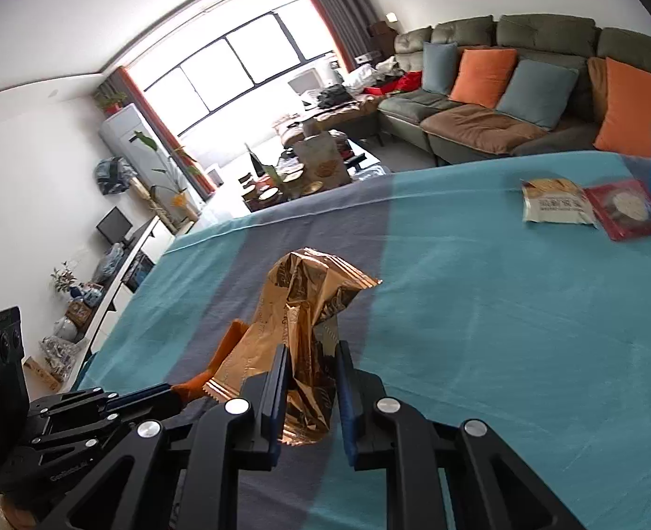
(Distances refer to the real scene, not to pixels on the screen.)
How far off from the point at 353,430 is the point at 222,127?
4.873m

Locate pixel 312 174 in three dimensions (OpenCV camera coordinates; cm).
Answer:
(-4.4, -32.7, 101.3)

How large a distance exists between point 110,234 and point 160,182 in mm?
943

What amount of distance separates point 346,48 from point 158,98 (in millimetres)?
2953

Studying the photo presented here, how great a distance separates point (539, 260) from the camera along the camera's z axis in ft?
0.481

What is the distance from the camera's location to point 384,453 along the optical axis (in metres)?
0.063

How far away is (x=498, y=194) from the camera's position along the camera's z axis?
0.653ft

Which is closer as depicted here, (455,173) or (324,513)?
(324,513)

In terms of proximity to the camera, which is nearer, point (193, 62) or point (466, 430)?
point (466, 430)

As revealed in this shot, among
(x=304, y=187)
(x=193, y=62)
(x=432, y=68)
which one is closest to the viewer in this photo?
(x=304, y=187)

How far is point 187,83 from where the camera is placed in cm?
349.2

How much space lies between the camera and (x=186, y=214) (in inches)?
117.41

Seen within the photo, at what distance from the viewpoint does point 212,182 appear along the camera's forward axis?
11.521ft

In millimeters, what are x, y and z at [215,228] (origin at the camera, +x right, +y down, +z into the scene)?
(-148, -50, 370)

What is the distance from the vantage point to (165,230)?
259.5 cm

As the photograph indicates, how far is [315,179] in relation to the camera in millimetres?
1009

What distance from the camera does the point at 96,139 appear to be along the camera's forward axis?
90.73 inches

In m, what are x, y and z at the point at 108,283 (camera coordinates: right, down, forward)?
(-1.617, 0.115, 1.711)

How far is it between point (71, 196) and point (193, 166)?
1.587 meters

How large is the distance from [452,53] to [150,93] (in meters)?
4.234

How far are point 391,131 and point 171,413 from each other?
2172 mm

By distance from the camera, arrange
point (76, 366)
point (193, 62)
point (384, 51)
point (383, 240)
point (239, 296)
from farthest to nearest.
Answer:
1. point (193, 62)
2. point (384, 51)
3. point (76, 366)
4. point (239, 296)
5. point (383, 240)

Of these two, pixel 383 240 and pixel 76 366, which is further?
pixel 76 366
